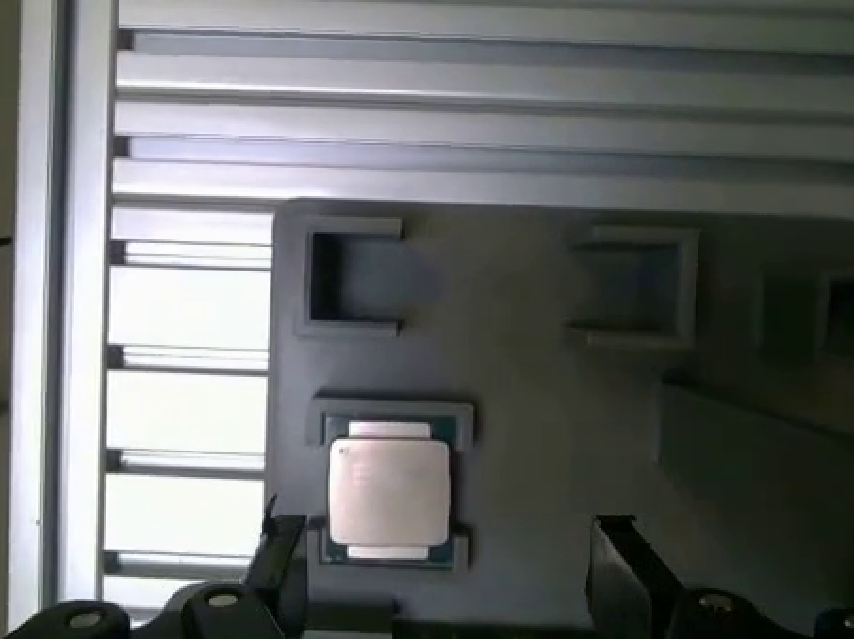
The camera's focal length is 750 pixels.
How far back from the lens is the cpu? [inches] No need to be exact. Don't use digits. Ten inches
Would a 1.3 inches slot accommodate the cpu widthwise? No
